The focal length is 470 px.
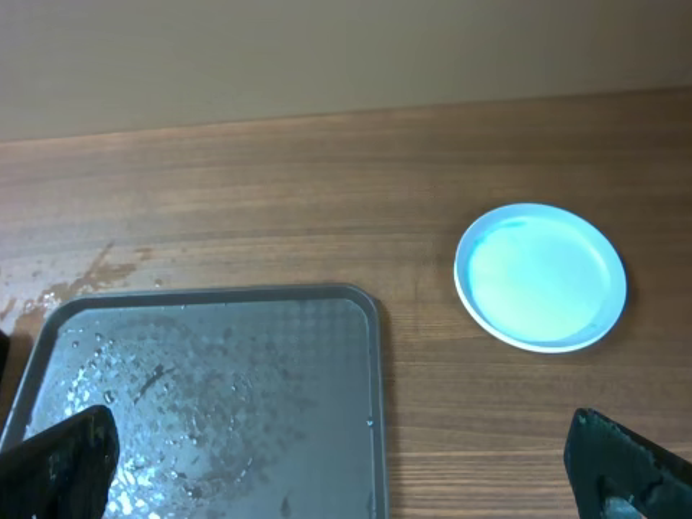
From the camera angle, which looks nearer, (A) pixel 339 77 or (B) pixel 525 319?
(B) pixel 525 319

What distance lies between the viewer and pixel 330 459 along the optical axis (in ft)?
1.521

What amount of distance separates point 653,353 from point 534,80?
41.9 cm

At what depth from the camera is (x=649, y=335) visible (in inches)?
20.00

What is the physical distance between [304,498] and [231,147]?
49.9cm

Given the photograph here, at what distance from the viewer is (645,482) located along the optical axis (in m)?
0.072

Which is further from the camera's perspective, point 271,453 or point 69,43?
point 69,43

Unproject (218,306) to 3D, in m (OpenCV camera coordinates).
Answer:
(-0.154, 0.057, 0.564)

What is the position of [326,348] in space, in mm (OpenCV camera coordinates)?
(-22, 100, 527)

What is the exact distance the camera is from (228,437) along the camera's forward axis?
1.582 ft

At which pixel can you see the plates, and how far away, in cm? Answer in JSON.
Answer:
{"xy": [541, 278], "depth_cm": 55.0}

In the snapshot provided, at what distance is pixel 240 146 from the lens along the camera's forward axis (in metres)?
0.714

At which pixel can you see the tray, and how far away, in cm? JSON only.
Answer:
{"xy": [253, 389], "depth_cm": 50.6}

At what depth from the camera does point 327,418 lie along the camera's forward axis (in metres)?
0.484

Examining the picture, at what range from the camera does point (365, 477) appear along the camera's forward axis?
1.482 feet

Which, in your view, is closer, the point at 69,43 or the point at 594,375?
the point at 594,375

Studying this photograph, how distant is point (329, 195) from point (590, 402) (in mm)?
399

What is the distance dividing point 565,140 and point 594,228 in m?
0.170

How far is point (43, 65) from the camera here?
25.48 inches
